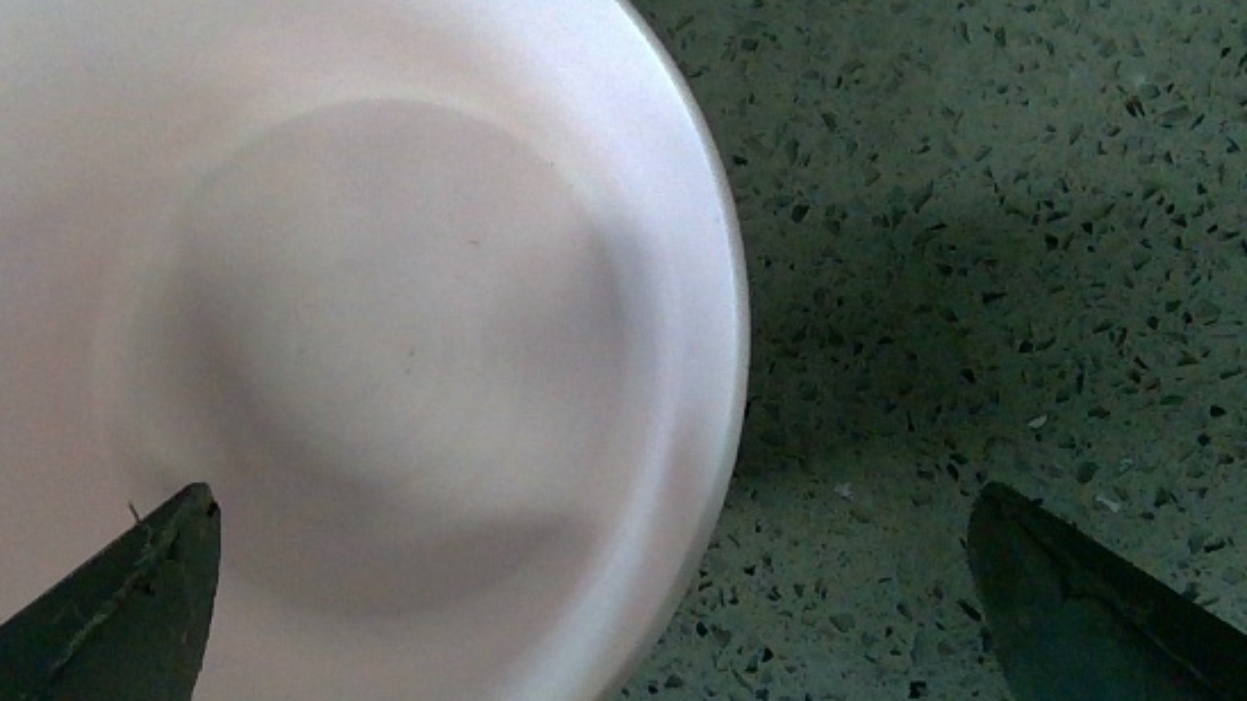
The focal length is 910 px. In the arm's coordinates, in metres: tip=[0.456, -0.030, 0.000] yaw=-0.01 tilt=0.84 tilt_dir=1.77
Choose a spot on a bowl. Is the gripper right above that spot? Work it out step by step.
Bowl: at (294, 192)
Spot straight below the gripper: (623, 526)
Error right in the picture ≈ -0.053 m
Error up in the picture ≈ 0.053 m
Picture right, in the arm's axes = (cos(yaw), sin(yaw)) = (cos(-0.01), sin(-0.01)) = (1.000, -0.010)
Picture up, in the arm's axes = (-sin(yaw), cos(yaw)) = (0.010, 1.000)
Move = error right × picture right + error up × picture up = -0.053 × (1.000, -0.010) + 0.053 × (0.010, 1.000) = (-0.052, 0.054) m
Target = tip + move = (0.456, -0.030) + (-0.052, 0.054) = (0.404, 0.024) m
Length of the move = √((-0.052)² + 0.054²) = 0.075 m
Lined up (within 0.02 m)? 0.075 ≥ 0.02, so no
